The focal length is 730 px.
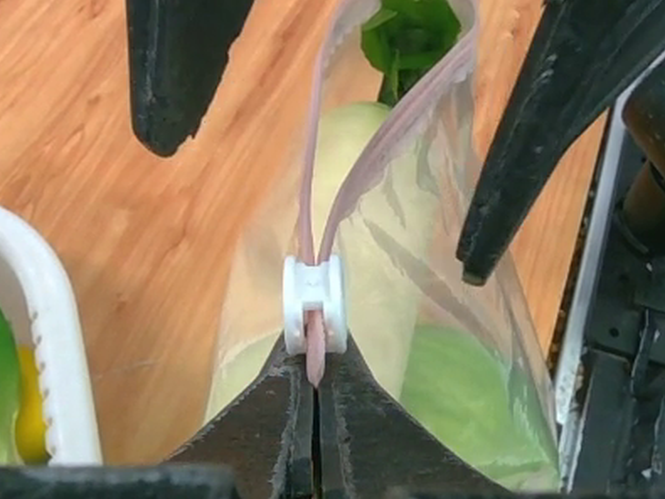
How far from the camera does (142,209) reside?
502 mm

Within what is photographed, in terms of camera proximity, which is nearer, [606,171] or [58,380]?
[58,380]

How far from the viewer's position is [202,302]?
46.4cm

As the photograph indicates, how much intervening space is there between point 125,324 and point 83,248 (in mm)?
67

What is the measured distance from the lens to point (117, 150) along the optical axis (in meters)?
0.529

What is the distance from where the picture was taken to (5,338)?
1.060 feet

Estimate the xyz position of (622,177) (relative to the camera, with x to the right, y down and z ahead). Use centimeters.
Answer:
(20.0, -5.0, 50.5)

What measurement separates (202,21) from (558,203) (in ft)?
1.390

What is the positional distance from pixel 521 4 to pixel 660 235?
0.832ft

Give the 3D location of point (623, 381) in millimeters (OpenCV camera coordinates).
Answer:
(174, 79, 436)

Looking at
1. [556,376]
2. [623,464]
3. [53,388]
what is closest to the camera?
[53,388]

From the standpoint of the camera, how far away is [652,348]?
437 mm

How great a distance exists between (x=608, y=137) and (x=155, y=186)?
12.91 inches

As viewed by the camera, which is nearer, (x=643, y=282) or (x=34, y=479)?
(x=34, y=479)

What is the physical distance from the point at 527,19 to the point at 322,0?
0.170 meters

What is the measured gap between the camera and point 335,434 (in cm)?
8.8

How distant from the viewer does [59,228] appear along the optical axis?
0.495 m

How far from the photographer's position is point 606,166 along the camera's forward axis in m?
0.516

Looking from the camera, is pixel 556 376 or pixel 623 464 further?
pixel 556 376

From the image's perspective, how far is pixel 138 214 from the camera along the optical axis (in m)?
0.500

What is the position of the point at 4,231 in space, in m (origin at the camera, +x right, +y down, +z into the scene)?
(-0.144, -0.008, 0.316)

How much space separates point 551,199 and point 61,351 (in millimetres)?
347

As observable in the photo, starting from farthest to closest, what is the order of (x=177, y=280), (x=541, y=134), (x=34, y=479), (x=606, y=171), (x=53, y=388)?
1. (x=606, y=171)
2. (x=177, y=280)
3. (x=53, y=388)
4. (x=541, y=134)
5. (x=34, y=479)
